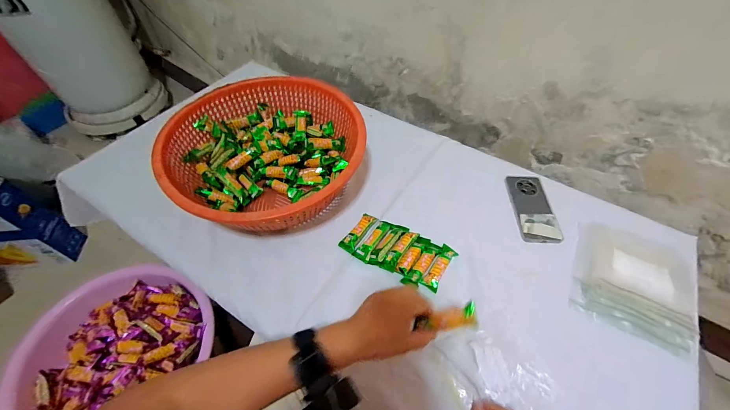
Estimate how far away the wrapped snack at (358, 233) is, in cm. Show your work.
Edge pixels: (371, 215), (344, 250)
True span across the view ≈ 8.2 cm
Span in pixels = √((371 - 344)² + (250 - 215)²) = 44 px
Focal length ≈ 310 px
Distance from the camera = focal length × true span / span in pixels = 310 × 8.2 / 44 = 57.8 cm
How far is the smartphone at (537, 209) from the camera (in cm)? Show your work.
Edge pixels: (524, 176), (544, 243)
True span across the view ≈ 13.9 cm
Span in pixels = √((544 - 524)² + (243 - 176)²) = 70 px
Distance from the camera = focal length × true span / span in pixels = 310 × 13.9 / 70 = 61.6 cm
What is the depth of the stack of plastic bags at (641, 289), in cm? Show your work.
Edge pixels: (574, 260), (697, 316)
True span across the view ≈ 23.1 cm
Span in pixels = √((697 - 574)² + (316 - 260)²) = 135 px
Distance from the camera = focal length × true span / span in pixels = 310 × 23.1 / 135 = 53.0 cm
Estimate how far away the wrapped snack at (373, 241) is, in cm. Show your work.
Edge pixels: (386, 222), (357, 258)
True span across the view ≈ 8.5 cm
Span in pixels = √((386 - 357)² + (258 - 222)²) = 46 px
Distance from the camera = focal length × true span / span in pixels = 310 × 8.5 / 46 = 57.3 cm
